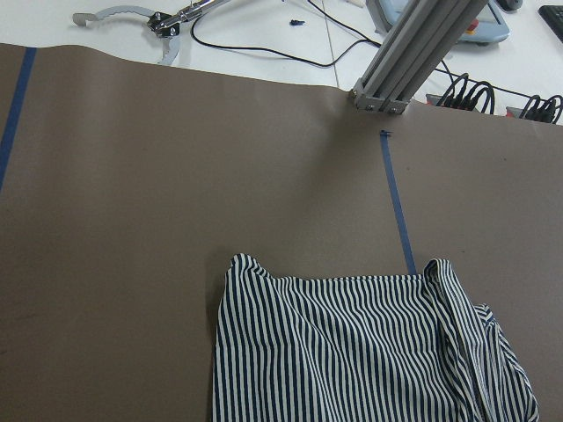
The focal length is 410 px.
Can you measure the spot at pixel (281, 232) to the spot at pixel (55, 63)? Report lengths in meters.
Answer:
approx. 0.293 meters
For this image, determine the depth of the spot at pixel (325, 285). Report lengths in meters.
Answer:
approx. 0.398 meters
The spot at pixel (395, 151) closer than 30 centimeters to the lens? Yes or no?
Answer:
no
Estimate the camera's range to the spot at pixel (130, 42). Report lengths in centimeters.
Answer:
approx. 60.0 centimeters
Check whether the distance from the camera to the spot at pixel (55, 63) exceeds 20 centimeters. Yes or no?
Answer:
yes
